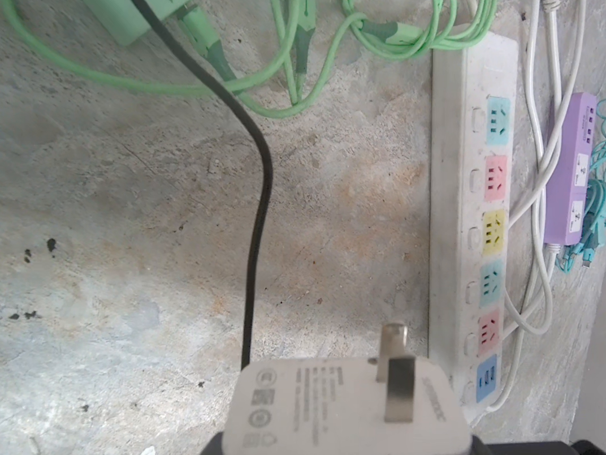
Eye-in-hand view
how far between the surface at 18,217 and the surface at 150,206
Reply in plain English. Answer: Roughly 4.6 centimeters in a straight line.
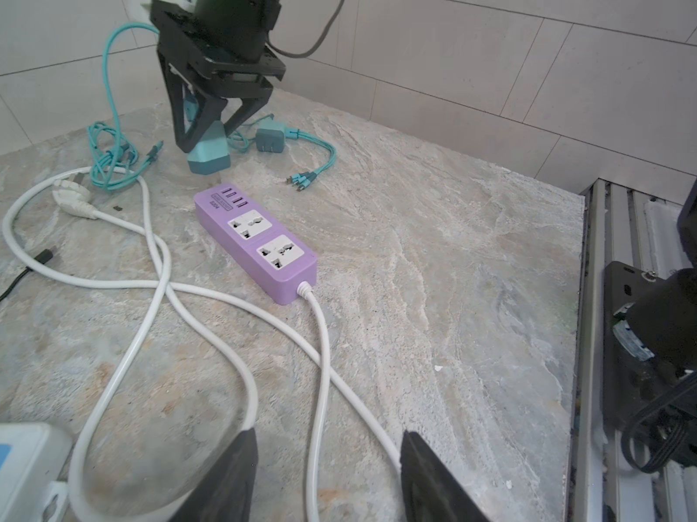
how far between the surface at 307,67 and the surface at 300,183
Reply in plain English. Answer: Roughly 39.7 centimeters in a straight line.
